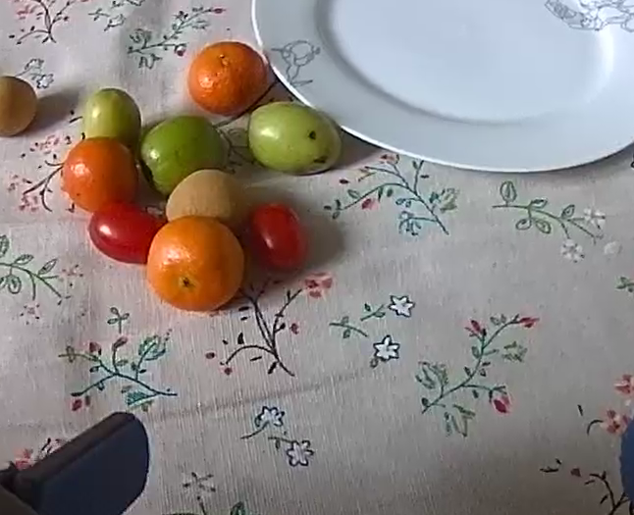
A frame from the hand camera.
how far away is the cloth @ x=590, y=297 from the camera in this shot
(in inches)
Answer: 10.1 inches
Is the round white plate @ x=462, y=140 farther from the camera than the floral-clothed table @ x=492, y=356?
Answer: yes
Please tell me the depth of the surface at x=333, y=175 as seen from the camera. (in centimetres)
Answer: 28.6 centimetres
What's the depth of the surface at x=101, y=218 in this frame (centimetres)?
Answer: 26.1 centimetres
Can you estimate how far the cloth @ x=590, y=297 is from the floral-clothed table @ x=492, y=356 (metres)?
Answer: 0.047 metres
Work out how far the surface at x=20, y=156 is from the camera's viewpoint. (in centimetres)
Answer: 30.0 centimetres
